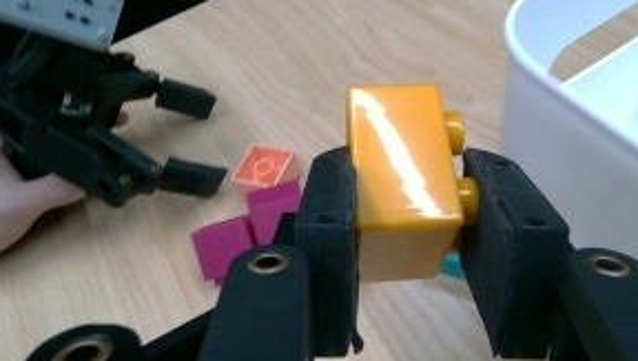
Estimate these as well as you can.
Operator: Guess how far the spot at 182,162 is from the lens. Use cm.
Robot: 31.3 cm
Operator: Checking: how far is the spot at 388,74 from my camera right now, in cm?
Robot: 38.1 cm
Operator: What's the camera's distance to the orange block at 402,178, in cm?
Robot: 9.8 cm
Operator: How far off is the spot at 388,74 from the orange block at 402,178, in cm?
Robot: 29.8 cm
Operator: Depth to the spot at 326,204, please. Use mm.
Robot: 82 mm
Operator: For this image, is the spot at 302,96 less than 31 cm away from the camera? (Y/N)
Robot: N
